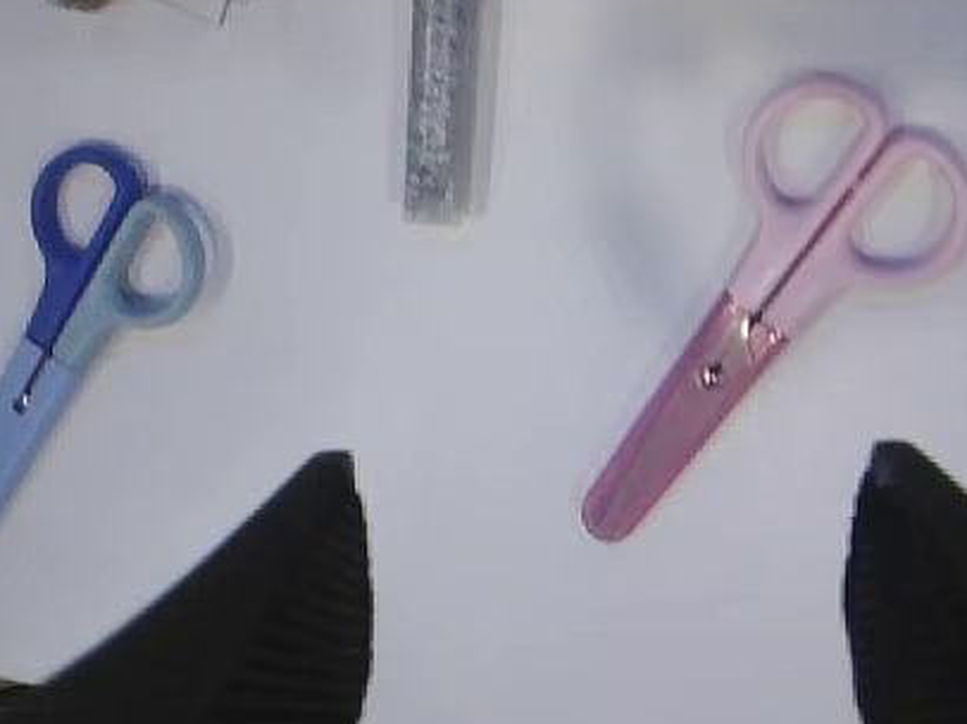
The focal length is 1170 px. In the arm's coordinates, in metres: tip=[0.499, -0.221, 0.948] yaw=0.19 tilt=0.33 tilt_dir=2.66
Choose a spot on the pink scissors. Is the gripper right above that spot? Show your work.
Pink scissors: at (780, 296)
Spot straight below the gripper: (759, 203)
Error right in the picture ≈ 0.005 m
Error up in the picture ≈ -0.020 m
Picture right, in the arm's axes = (cos(yaw), sin(yaw)) = (cos(0.19), sin(0.19)) = (0.982, 0.189)
Picture up, in the arm's axes = (-sin(yaw), cos(yaw)) = (-0.189, 0.982)
Move = error right × picture right + error up × picture up = 0.005 × (0.982, 0.189) + (-0.020) × (-0.189, 0.982) = (0.009, -0.019) m
Goal = tip + move = (0.499, -0.221) + (0.009, -0.019) = (0.508, -0.240) m
Length of the move = √(0.009² + (-0.019)²) = 0.021 m
Lined up (within 0.02 m)? 0.021 ≥ 0.02, so no
